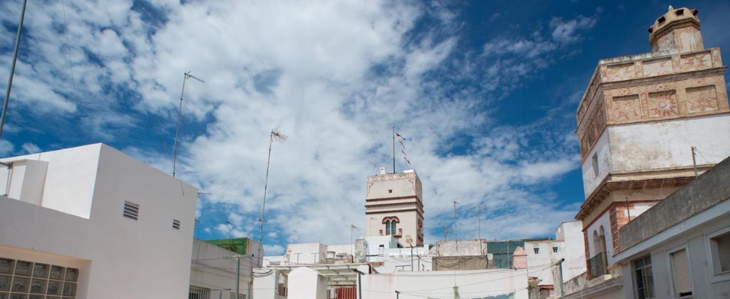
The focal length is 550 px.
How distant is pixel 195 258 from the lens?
2167 cm

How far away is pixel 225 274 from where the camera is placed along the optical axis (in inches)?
955

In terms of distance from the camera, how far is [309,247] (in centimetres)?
4991

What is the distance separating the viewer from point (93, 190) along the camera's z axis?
14.7m

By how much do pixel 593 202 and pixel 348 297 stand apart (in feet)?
56.7

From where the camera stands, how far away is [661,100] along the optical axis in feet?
59.6

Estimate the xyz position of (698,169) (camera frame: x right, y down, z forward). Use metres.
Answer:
(10.28, 0.62, 16.84)

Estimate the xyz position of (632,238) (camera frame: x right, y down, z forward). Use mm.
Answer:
(7538, 2502, 15406)

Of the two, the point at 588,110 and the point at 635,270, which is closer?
the point at 635,270

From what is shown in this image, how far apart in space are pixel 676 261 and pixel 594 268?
7.01 m

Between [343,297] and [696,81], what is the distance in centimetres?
2197

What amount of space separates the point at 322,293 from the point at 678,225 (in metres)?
15.6

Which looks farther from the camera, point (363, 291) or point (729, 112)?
point (363, 291)

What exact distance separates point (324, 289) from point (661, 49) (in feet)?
54.6

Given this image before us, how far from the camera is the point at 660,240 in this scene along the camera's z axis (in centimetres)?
1296

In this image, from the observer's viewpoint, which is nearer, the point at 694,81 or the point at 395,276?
the point at 694,81

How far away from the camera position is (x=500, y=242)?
171ft

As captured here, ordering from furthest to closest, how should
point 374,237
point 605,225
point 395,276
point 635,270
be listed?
1. point 374,237
2. point 395,276
3. point 605,225
4. point 635,270

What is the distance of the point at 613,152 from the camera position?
17906 millimetres

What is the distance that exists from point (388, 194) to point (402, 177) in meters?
2.18

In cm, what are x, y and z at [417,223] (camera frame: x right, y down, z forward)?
(503, 712, 5266)

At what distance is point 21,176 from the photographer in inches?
587

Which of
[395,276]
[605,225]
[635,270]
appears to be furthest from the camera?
[395,276]
